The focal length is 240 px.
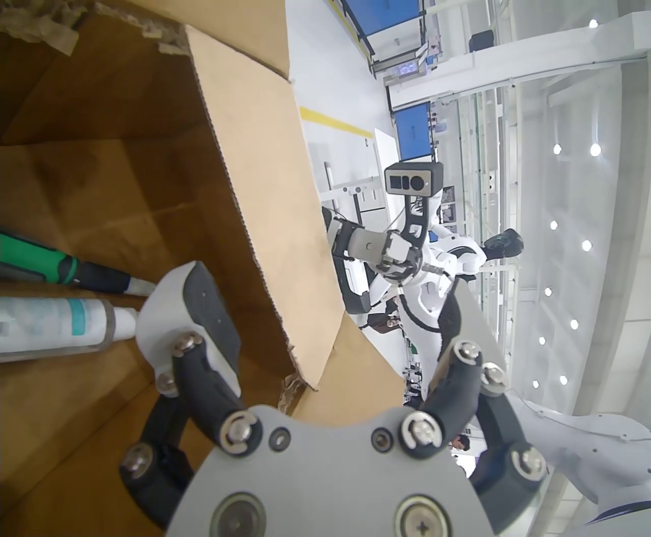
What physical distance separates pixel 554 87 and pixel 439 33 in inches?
100.19

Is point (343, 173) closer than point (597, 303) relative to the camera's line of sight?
Yes

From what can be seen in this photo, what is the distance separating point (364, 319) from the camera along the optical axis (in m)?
2.794

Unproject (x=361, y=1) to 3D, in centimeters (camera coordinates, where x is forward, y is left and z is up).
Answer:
(287.1, -36.6, 342.2)

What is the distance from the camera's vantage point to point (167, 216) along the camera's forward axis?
0.232m

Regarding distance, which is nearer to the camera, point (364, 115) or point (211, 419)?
point (211, 419)

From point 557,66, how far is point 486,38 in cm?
144.9

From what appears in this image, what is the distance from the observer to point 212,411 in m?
0.061

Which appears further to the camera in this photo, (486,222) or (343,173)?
(486,222)

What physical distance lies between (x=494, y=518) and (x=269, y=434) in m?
0.055

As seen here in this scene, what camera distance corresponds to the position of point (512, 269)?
5653 mm

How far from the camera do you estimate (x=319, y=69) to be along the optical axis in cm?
225.9

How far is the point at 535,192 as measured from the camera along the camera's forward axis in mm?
5127

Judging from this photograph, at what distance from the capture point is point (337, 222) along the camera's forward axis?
0.985ft

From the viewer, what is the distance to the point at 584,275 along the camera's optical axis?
4602 millimetres

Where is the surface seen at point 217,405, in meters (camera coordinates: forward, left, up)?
(0.062, 0.030, -0.036)

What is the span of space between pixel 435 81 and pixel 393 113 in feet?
3.728
